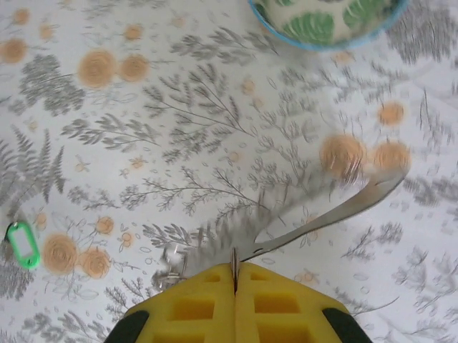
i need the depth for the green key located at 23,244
The camera is 285 mm from the green key located at 23,244.
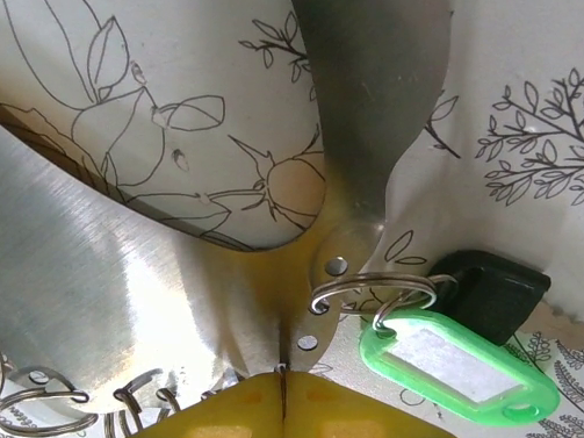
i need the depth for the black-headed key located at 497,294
The camera is 87 mm from the black-headed key located at 497,294.
